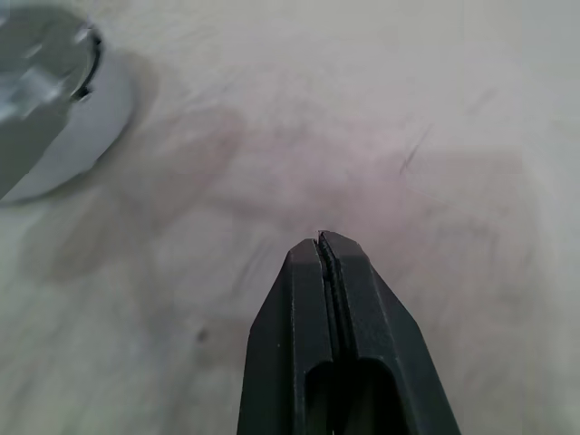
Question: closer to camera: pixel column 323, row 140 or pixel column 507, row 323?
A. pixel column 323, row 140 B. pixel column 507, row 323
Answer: B

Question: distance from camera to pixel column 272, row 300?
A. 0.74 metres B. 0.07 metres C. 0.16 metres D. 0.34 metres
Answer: B

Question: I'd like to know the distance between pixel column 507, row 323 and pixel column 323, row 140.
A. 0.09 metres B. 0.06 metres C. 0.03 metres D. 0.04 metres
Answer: A

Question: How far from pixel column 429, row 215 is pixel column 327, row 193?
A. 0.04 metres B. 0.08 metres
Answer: A

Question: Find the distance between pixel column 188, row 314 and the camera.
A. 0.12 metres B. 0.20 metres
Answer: A

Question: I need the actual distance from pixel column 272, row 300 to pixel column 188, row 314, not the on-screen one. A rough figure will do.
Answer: 0.06 metres.

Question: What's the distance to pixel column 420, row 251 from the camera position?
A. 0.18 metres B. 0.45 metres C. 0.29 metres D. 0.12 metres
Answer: D

